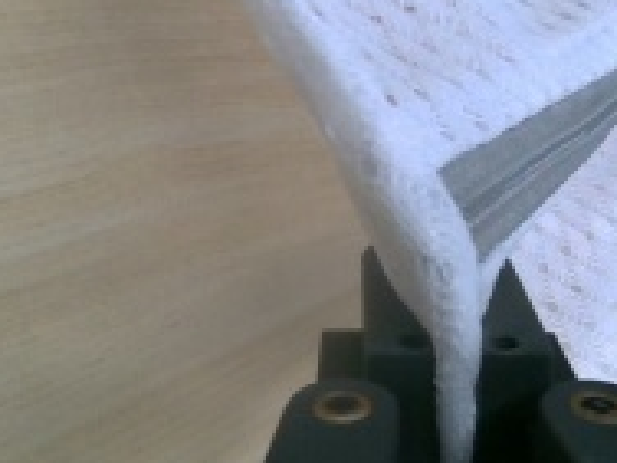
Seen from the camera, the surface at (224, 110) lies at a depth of 6 in.
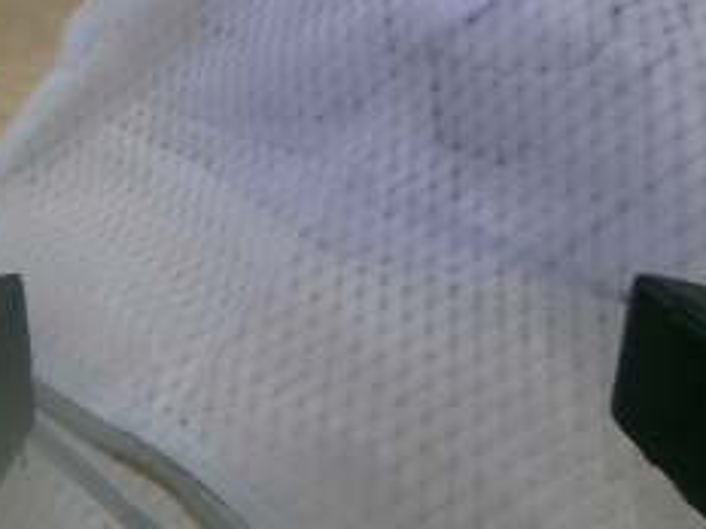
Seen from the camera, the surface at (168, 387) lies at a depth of 7 in.
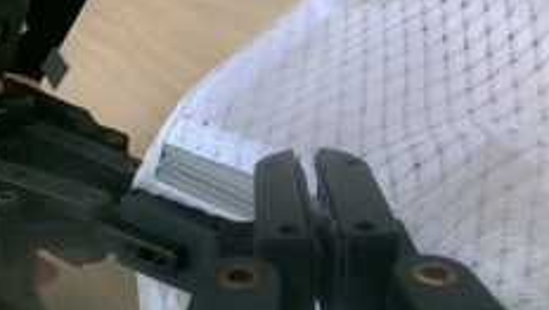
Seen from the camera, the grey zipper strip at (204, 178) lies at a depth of 4 in.
